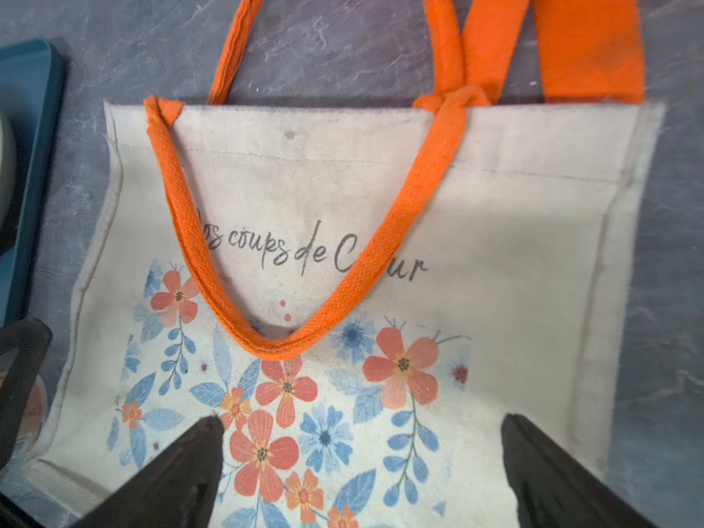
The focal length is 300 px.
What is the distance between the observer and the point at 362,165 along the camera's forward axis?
173mm

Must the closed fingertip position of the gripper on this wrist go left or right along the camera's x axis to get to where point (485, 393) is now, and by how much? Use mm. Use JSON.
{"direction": "right", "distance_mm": 64}

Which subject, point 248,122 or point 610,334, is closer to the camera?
point 610,334

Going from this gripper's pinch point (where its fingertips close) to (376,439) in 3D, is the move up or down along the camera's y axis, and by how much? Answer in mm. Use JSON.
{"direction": "down", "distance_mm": 43}

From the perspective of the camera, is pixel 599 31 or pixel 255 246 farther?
pixel 255 246

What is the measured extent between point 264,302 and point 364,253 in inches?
3.27

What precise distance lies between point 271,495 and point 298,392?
2.48 inches

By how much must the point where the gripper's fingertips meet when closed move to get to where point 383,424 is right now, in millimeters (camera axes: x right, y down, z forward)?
(13, 34, 71)

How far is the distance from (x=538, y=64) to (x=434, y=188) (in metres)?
0.082

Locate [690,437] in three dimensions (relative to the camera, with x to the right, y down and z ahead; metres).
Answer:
(0.143, 0.068, 0.118)

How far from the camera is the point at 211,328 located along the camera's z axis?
0.715 ft

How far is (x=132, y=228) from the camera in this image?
0.260m

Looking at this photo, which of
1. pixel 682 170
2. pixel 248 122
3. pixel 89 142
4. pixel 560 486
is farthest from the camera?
pixel 89 142

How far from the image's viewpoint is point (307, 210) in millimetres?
189

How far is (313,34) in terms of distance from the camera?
207 millimetres

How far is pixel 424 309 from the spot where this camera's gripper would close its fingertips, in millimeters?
80

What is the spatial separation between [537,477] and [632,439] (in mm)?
91

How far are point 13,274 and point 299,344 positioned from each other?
1.090 feet

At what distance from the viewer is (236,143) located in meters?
0.206

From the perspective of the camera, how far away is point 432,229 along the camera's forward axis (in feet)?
0.530

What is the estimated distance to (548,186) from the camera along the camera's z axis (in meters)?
0.140

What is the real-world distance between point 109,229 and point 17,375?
137mm

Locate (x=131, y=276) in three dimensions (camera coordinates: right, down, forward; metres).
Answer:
(-0.184, 0.010, 0.255)

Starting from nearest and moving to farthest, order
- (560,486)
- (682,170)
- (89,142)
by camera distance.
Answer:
(560,486)
(682,170)
(89,142)

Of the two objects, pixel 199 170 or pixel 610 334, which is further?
pixel 199 170

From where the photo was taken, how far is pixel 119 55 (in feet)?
0.954

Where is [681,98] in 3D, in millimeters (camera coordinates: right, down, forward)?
(150, -70, 127)
